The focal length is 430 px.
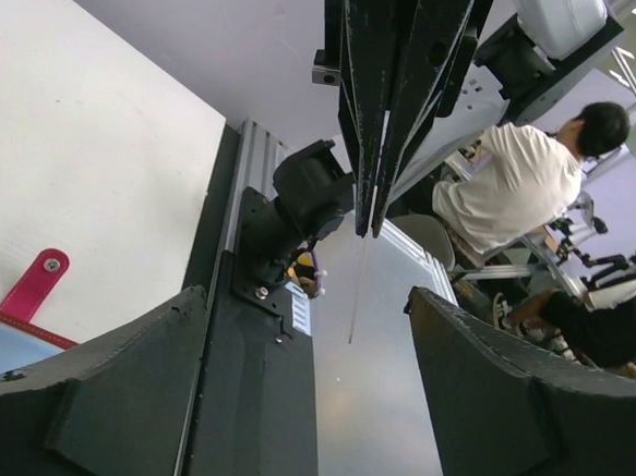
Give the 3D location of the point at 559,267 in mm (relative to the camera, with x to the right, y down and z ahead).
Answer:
(1629, 200, 2900)

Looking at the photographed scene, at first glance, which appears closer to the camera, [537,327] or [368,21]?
[368,21]

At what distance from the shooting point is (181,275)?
416mm

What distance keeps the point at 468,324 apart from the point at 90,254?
33.7 cm

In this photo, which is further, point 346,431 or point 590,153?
point 590,153

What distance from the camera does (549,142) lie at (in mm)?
1821

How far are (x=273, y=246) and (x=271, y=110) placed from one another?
34.2cm

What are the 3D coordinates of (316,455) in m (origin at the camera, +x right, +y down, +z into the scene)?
(-0.001, 0.204, 0.394)

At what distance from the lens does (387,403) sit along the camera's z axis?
531mm

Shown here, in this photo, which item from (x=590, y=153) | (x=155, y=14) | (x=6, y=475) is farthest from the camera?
(x=590, y=153)

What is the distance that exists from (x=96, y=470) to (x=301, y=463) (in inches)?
13.33

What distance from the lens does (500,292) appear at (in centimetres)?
347.0

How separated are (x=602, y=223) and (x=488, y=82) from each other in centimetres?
345.3

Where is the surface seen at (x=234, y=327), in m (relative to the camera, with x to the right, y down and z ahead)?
(-0.083, 0.088, 0.419)

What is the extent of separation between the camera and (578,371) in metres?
0.076

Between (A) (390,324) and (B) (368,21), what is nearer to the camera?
(B) (368,21)

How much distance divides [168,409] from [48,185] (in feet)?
1.074

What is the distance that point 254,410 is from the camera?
1.230 feet

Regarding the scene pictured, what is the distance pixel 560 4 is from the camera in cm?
35.0

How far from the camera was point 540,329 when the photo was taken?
3043 millimetres

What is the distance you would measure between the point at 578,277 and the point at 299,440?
10.100 ft

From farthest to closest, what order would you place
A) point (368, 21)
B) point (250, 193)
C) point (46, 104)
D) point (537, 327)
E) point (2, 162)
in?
point (537, 327) > point (250, 193) > point (46, 104) > point (2, 162) > point (368, 21)

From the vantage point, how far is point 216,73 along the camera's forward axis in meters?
0.695
